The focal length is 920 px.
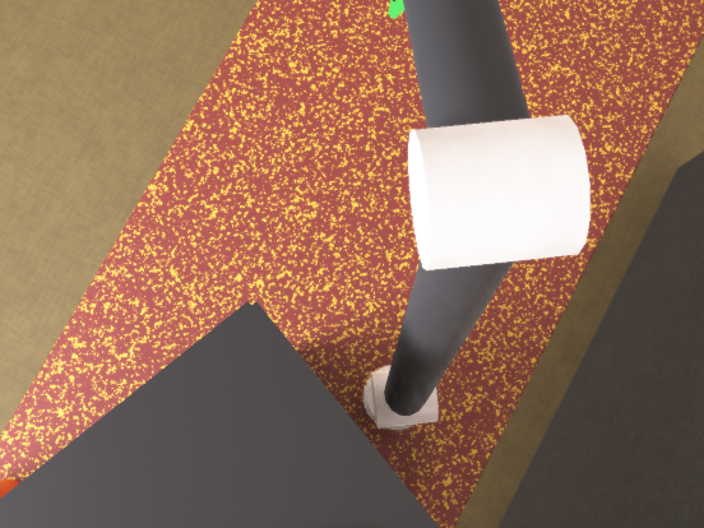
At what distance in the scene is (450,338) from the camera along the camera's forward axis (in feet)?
1.830

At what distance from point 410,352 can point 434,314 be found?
0.134 metres

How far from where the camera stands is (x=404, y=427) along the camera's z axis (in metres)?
1.069

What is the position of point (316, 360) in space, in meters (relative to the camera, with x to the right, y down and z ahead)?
(-0.042, 0.116, 1.110)

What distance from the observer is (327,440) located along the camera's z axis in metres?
0.569

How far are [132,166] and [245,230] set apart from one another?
95.0cm

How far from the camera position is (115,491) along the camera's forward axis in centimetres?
56.2

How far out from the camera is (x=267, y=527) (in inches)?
22.09

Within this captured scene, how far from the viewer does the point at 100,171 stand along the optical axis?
1.997 meters

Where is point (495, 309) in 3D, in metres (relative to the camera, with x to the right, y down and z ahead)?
(0.175, 0.055, 1.124)

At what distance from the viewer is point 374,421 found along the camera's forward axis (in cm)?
108.7

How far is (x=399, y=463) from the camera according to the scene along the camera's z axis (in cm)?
109.5

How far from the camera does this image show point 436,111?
0.389 meters

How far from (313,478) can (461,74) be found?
0.285 metres

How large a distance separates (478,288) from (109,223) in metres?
1.647

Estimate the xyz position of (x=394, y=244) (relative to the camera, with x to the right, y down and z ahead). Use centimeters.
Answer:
(5.3, -2.4, 113.3)

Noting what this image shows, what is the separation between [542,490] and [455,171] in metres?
1.483
